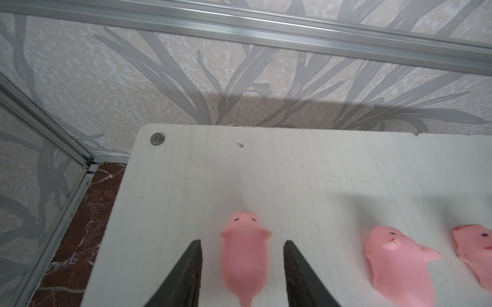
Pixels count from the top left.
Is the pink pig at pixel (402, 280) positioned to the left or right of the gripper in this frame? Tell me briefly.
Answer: To grasp the pink pig at pixel (402, 280), the jaws have to slide right.
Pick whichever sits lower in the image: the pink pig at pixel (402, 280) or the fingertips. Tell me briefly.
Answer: In the image, the pink pig at pixel (402, 280) appears lower than the fingertips.
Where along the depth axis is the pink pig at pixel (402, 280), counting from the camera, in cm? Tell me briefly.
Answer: The pink pig at pixel (402, 280) sits 10.6cm from the camera.
